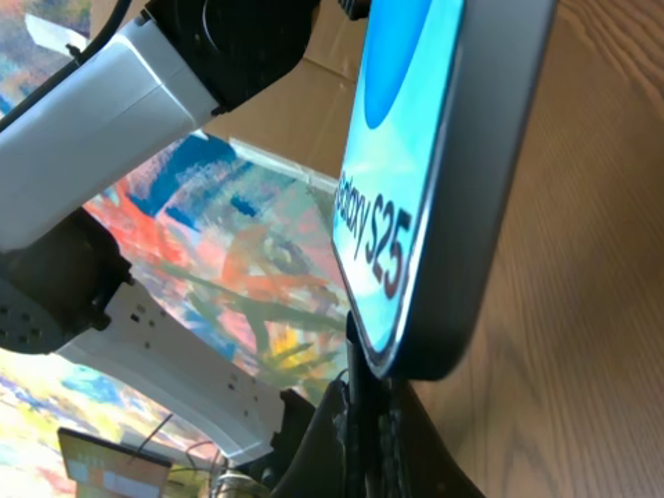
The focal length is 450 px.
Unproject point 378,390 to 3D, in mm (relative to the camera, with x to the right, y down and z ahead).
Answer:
(9, 26, 83)

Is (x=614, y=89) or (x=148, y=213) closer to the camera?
(x=614, y=89)

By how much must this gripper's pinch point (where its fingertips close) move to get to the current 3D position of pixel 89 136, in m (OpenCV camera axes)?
(-0.132, -0.094, 0.147)

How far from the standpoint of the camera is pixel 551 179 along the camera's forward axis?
0.41 m

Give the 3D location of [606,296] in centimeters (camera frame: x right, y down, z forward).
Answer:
(19.1, 3.3, 30.1)

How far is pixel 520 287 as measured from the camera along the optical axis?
1.306 ft

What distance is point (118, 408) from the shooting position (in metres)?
1.71

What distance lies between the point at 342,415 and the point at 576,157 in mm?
392

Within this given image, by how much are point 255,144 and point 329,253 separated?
32.2 cm

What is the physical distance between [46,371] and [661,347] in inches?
71.73

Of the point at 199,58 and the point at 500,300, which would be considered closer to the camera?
the point at 199,58

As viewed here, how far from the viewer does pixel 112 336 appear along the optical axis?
0.35 m

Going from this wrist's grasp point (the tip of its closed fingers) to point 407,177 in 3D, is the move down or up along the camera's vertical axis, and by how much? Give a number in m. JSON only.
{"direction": "up", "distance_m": 0.041}

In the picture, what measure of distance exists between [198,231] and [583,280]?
888 millimetres

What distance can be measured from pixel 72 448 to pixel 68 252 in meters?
1.51

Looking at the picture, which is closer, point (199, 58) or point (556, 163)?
point (199, 58)

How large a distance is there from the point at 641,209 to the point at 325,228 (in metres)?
0.75

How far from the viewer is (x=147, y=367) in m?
0.37

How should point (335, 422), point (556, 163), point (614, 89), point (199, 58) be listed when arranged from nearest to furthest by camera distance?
point (335, 422)
point (199, 58)
point (614, 89)
point (556, 163)

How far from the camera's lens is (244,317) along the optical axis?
4.112 feet

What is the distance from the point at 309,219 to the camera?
1.00 meters

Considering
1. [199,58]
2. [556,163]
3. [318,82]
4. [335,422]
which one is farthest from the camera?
[318,82]

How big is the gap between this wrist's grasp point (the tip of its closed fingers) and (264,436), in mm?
374

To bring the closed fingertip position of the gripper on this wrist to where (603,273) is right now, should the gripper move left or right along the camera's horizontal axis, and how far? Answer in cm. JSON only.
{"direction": "right", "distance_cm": 19.0}

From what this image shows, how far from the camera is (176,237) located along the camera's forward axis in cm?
108.2

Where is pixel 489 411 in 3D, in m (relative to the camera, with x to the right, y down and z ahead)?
(0.135, 0.140, 0.379)

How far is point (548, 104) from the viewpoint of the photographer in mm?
458
